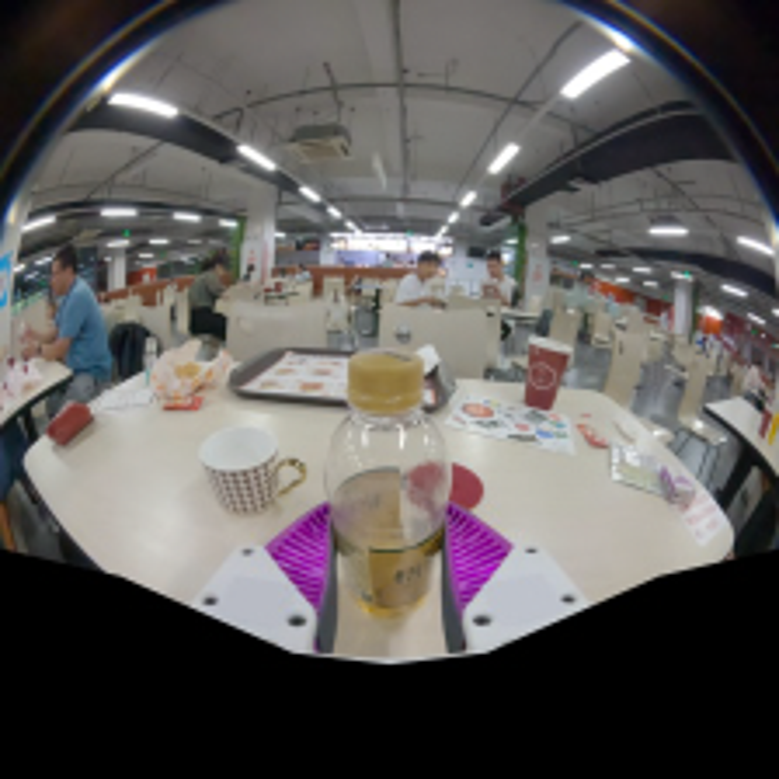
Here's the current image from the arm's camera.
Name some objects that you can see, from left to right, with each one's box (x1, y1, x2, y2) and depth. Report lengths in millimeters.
1. beige chair: [139, 303, 177, 351]; 1043 mm
2. crumpled food wrapper: [150, 341, 233, 400]; 481 mm
3. white patterned mug: [198, 428, 306, 515]; 285 mm
4. beige chair: [226, 303, 327, 362]; 898 mm
5. brown serving tray: [230, 348, 456, 414]; 580 mm
6. beige chair: [379, 306, 490, 379]; 914 mm
7. printed paper sheet: [445, 396, 574, 456]; 495 mm
8. red round coaster: [449, 463, 483, 511]; 319 mm
9. beige chair: [511, 310, 581, 372]; 1801 mm
10. red paper cup: [525, 337, 574, 410]; 493 mm
11. beige chair: [591, 313, 612, 348]; 3968 mm
12. beige chair: [602, 330, 675, 445]; 1209 mm

